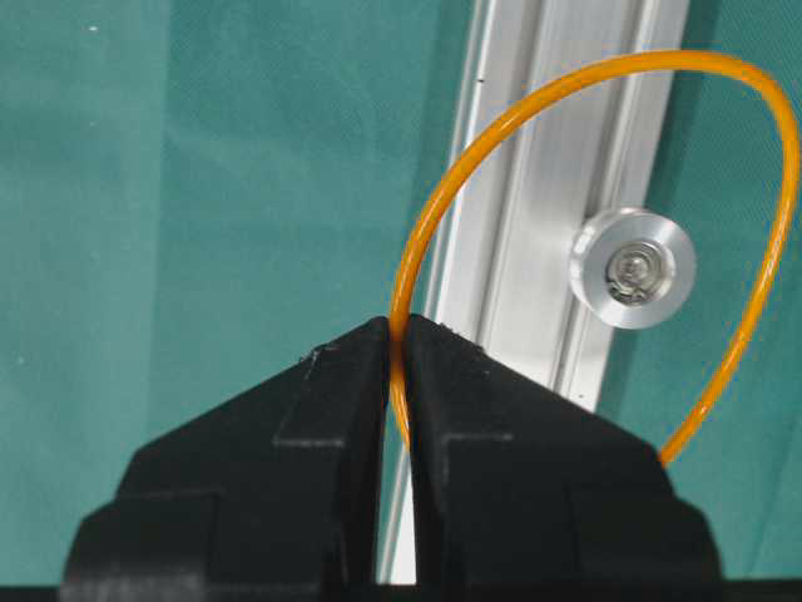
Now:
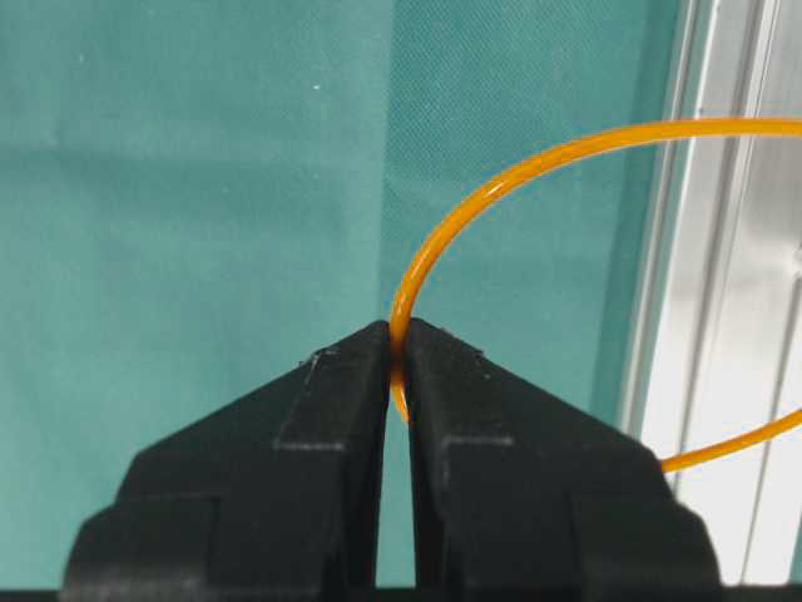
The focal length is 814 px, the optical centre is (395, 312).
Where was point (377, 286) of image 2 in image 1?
[159, 246]
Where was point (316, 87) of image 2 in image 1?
[93, 28]
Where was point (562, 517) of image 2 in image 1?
on the gripper
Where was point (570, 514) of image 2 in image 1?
on the gripper
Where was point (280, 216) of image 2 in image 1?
[52, 164]
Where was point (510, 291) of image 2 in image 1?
[301, 259]
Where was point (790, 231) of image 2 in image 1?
[569, 210]
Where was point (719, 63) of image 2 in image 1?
[501, 31]
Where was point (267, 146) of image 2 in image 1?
[37, 87]
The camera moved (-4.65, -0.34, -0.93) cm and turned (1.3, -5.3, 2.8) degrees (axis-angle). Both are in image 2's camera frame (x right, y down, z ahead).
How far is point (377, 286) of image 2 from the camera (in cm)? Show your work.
In image 1: (159, 246)
Lens distortion: small
With the camera's turn undone = (159, 246) rotated by (-1.3, 5.3, -2.8) degrees = (237, 275)
Parallax in x = 237 - 377 = -140 px
Pixels from centre = 237 - 395 = -158 px
Depth = (focal length · move right - pixels from centre · move ahead) / parallax = (814 · (-4.65) - (-158) · (-0.93)) / (-140) = (-3785.1 - 146.94) / (-140) = -3932.04 / (-140) = 28.1 cm
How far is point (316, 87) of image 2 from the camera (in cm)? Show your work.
In image 1: (93, 28)
Lens distortion: small
With the camera's turn undone = (93, 28) rotated by (-1.3, 5.3, -2.8) degrees = (165, 69)
Parallax in x = 165 - 316 = -151 px
Pixels from centre = 165 - 395 = -230 px
Depth = (focal length · move right - pixels from centre · move ahead) / parallax = (814 · (-4.65) - (-230) · (-0.93)) / (-151) = (-3785.1 - 213.9) / (-151) = -3999 / (-151) = 26.5 cm
